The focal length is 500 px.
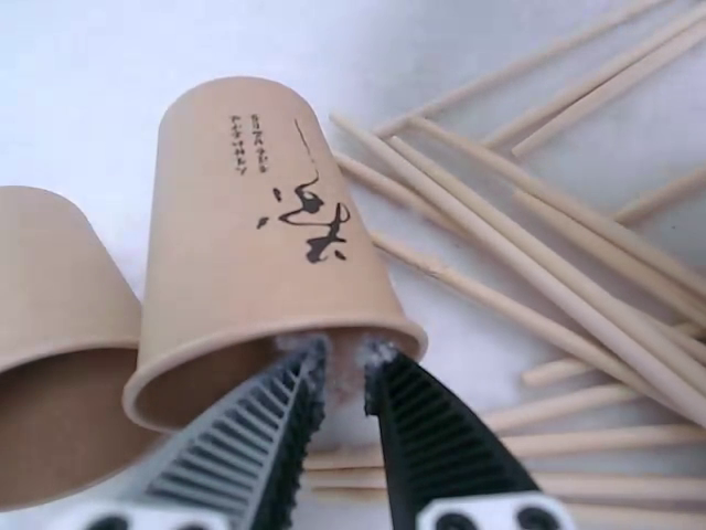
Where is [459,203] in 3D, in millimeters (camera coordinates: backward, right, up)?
(-143, 33, 16)

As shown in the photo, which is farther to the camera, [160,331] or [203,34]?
[203,34]

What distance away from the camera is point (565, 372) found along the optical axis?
0.129 metres

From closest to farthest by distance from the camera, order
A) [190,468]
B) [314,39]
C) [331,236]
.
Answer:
[190,468]
[331,236]
[314,39]

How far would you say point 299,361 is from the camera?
11.6 centimetres

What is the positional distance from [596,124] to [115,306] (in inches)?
5.62

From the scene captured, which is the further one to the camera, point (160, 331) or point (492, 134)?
point (492, 134)

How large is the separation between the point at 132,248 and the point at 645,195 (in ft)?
0.531

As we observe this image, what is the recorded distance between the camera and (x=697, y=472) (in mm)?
119

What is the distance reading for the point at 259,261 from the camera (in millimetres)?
99

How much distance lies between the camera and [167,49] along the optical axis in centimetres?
19.4

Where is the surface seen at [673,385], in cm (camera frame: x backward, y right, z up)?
(-11.1, 7.3, -2.8)

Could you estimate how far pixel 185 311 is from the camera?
0.313ft

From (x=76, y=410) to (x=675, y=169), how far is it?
18.7 cm

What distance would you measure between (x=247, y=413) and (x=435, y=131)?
100mm

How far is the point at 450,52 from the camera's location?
0.159 m

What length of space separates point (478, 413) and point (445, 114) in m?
0.089

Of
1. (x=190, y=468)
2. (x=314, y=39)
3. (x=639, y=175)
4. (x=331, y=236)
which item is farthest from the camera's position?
(x=314, y=39)

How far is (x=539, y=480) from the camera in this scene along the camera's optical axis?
12.5 cm

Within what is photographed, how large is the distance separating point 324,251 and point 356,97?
0.265 feet

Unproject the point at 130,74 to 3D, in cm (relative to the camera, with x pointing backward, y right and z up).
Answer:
(-19.6, -8.2, 7.2)

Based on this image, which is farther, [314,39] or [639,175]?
[314,39]

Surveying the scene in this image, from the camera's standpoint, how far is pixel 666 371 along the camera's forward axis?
11.3 cm
